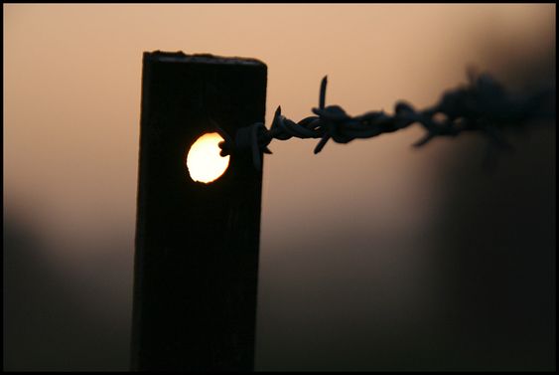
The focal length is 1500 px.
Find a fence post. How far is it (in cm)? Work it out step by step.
Location: (197, 218)
Opposite edges: (194, 367), (200, 57)
Size in pixels = sqrt((200 - 194)^2 + (367 - 57)^2) = 310 px
Real size: about 12.8 cm
Distance from the camera = focal length * real size / size in pixels = 1500 * 12.8 / 310 = 61.9 cm
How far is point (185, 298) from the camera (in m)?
0.619
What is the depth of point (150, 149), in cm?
60.4
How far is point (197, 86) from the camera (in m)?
0.613
